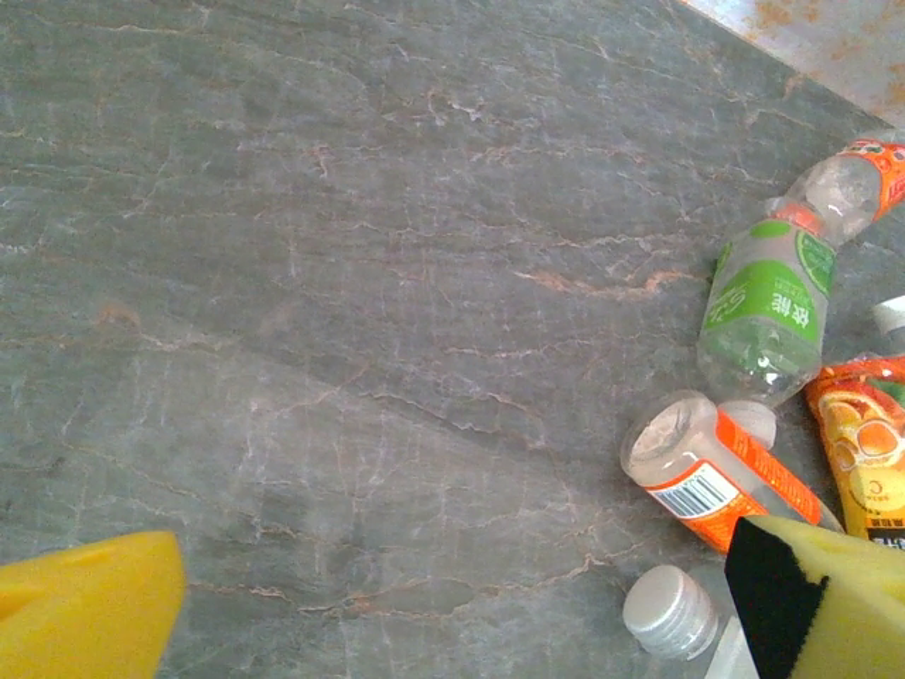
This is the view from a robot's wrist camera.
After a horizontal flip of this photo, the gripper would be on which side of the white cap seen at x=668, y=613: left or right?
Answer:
right
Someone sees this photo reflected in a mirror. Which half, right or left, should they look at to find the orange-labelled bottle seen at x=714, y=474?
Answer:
left
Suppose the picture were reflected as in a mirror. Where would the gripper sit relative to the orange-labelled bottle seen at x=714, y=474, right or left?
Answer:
right
